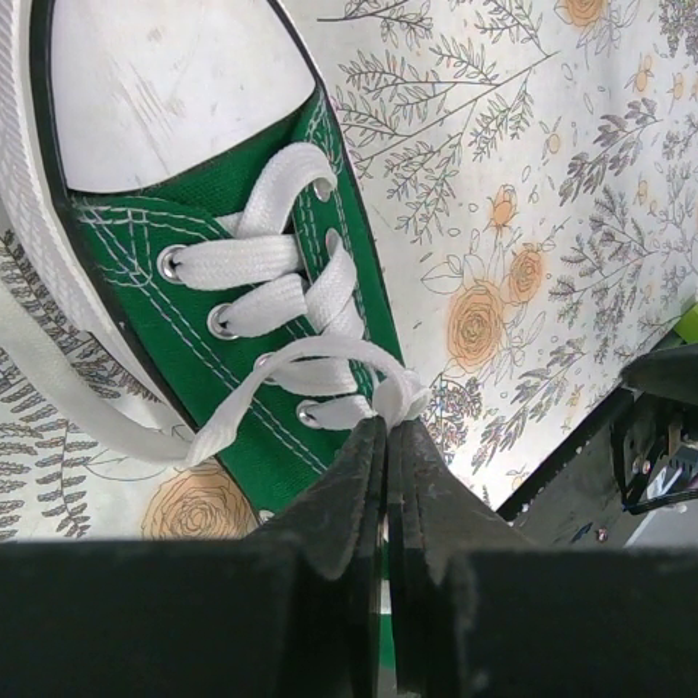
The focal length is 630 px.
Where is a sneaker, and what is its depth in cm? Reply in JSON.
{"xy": [176, 178], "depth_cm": 13.8}
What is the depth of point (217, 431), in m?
0.155
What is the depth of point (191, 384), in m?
0.158
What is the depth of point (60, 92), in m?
0.124
